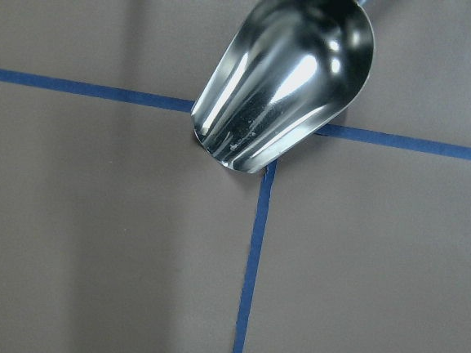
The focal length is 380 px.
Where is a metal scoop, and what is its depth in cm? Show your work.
Location: (286, 78)
Opposite edges: (230, 43), (337, 114)
Size in the image = sqrt((337 - 230)^2 + (114 - 43)^2) = 128 px
Real size ≈ 9.7 cm
Distance = focal length * real size / size in the image = 380 * 9.7 / 128 = 28.8 cm
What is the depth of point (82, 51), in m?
0.31
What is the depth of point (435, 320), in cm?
32.9
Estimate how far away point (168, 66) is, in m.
0.31
